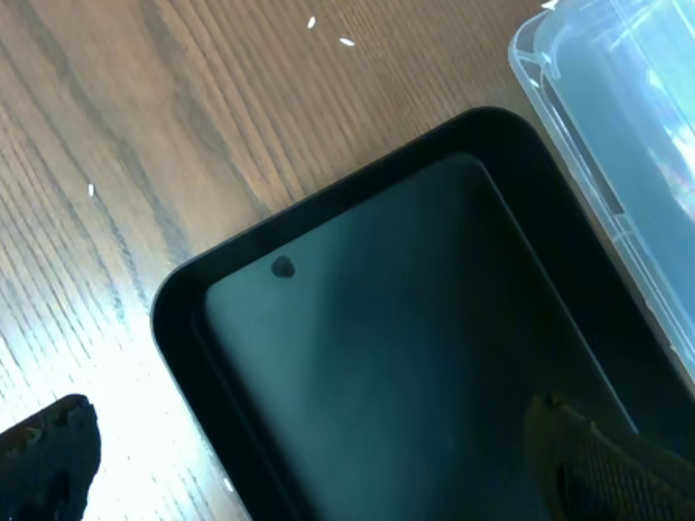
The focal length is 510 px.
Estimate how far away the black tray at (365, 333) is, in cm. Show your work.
Physical size ≈ 19.7 cm
Edges: (240, 493), (624, 287)
Size in the image = √((624 - 240)² + (493 - 287)²) = 436 px
Distance = focal length · physical size / size in the image = 510 · 19.7 / 436 = 23.0 cm
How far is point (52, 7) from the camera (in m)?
0.261
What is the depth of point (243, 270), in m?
0.251
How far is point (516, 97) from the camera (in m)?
0.272
